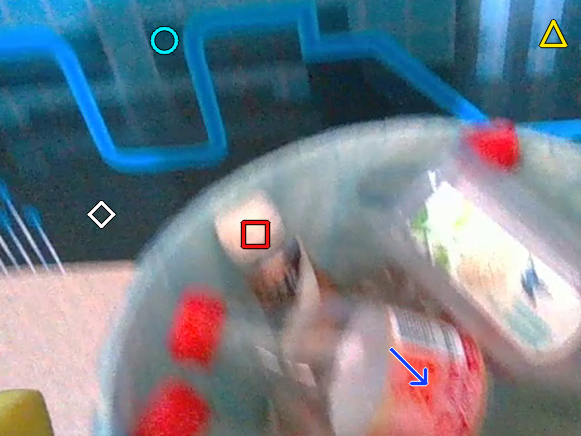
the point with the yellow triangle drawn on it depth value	18.4 inches
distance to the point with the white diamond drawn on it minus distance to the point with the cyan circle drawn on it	5.8 inches
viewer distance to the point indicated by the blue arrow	9.3 inches
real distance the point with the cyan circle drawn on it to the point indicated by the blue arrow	15.1 inches
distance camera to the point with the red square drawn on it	11.5 inches
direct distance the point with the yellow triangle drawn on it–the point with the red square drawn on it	13.2 inches
